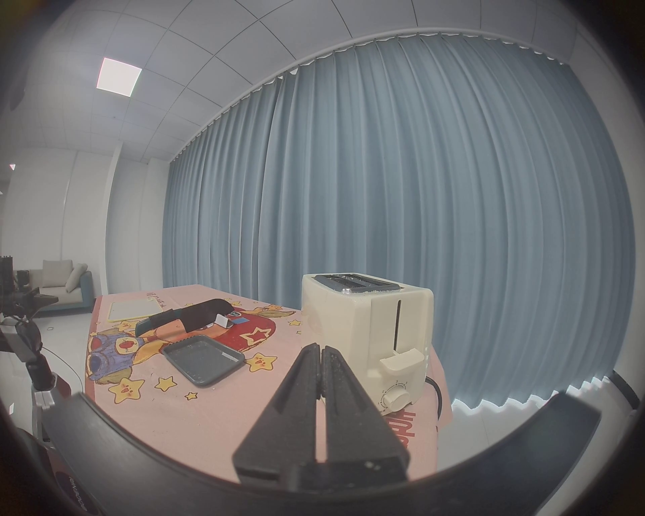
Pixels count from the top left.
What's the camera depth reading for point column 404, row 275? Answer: 86.3 centimeters
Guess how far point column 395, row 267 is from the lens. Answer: 90.5 centimeters
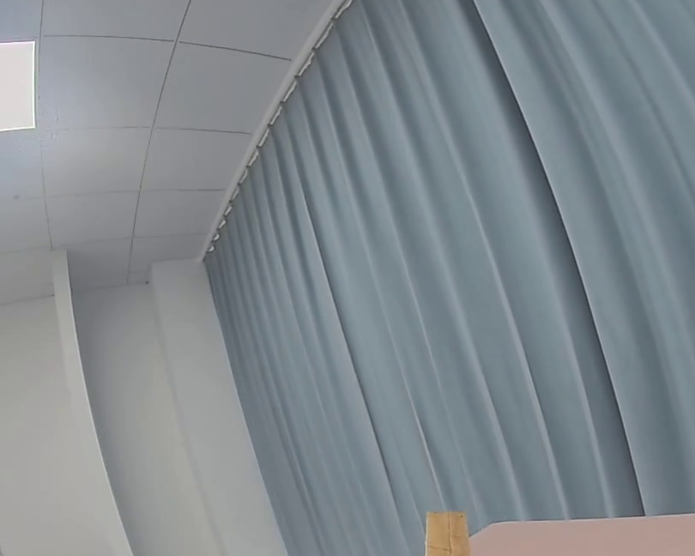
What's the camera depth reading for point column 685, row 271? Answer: 86.1 centimeters
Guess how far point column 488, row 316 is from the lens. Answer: 137.1 centimeters
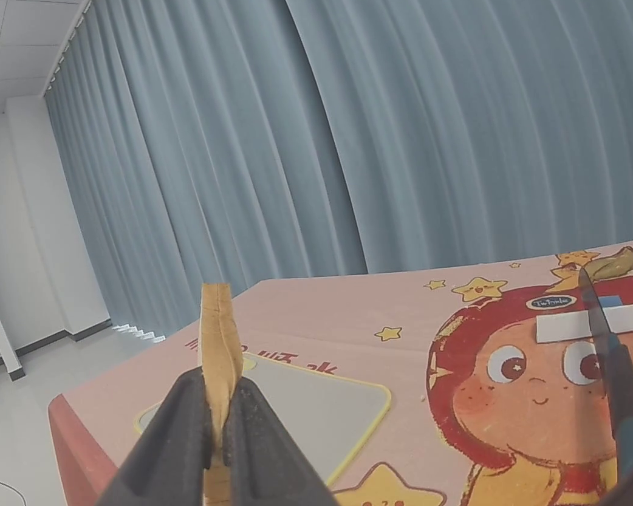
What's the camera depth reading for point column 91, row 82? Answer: 182.9 centimeters
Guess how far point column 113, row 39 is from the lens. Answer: 154.7 centimeters
